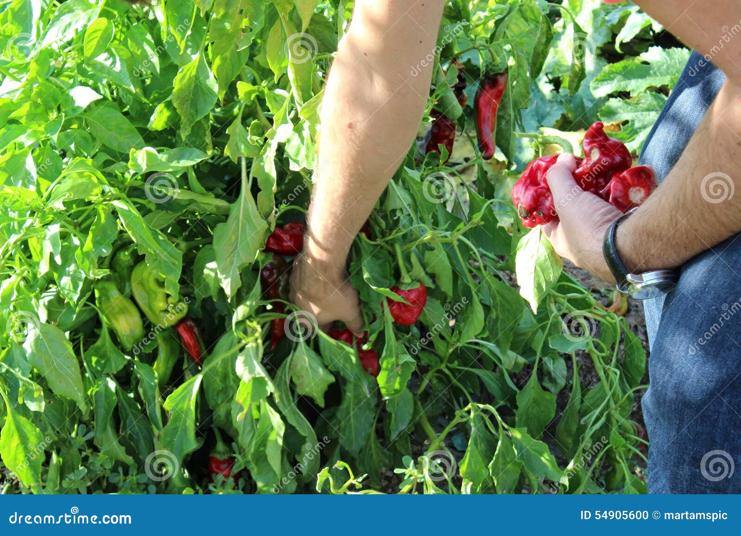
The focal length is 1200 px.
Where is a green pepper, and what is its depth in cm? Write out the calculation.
Location: (119, 313)
Opposite edges: (99, 281), (135, 343)
Size in the image = √((135 - 99)² + (343 - 281)²) = 72 px
True size ≈ 7.9 cm
Distance = focal length · true size / size in the image = 1200 · 7.9 / 72 = 131.7 cm
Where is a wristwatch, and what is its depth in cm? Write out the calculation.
Location: (636, 280)
Opposite edges: (605, 240), (660, 295)
Size in the image = √((660 - 605)² + (295 - 240)²) = 78 px
True size ≈ 6.9 cm
Distance = focal length · true size / size in the image = 1200 · 6.9 / 78 = 106.2 cm
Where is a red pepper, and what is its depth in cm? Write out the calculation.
Location: (488, 110)
Opposite edges: (482, 158), (493, 74)
Size in the image = √((493 - 482)² + (158 - 74)²) = 85 px
True size ≈ 10.1 cm
Distance = focal length · true size / size in the image = 1200 · 10.1 / 85 = 142.6 cm
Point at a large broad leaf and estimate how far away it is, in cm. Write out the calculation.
Location: (239, 240)
Opposite edges: (227, 295), (244, 181)
Size in the image = √((244 - 227)² + (295 - 181)²) = 115 px
True size ≈ 12.1 cm
Distance = focal length · true size / size in the image = 1200 · 12.1 / 115 = 126.3 cm
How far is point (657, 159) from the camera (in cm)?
117.9
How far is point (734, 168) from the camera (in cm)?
93.9
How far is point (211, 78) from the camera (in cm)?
122.5
